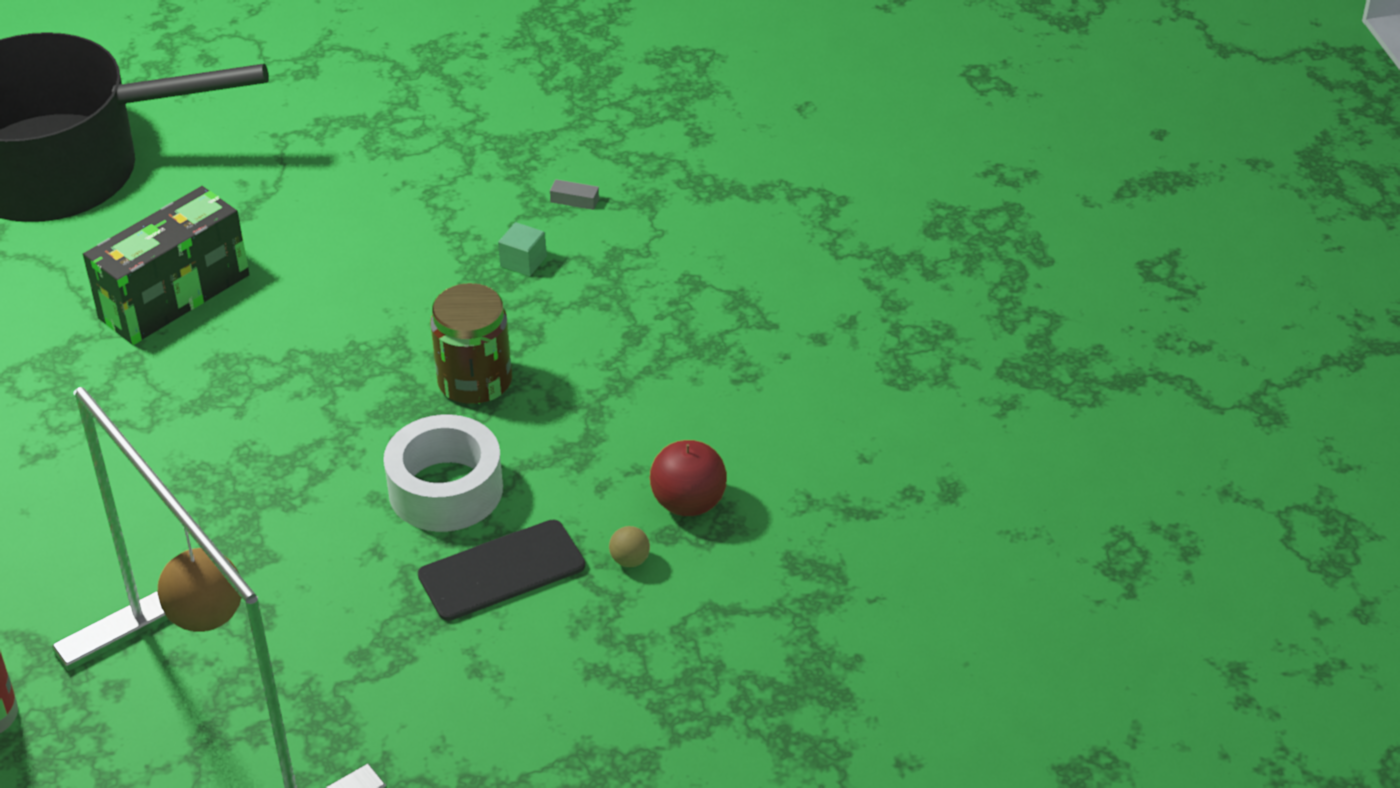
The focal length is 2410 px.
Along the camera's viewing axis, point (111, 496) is 2.1m out.
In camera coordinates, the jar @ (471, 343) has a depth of 2.4m.
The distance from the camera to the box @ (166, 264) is 2.5m.
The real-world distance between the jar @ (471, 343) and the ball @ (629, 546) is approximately 0.3m.
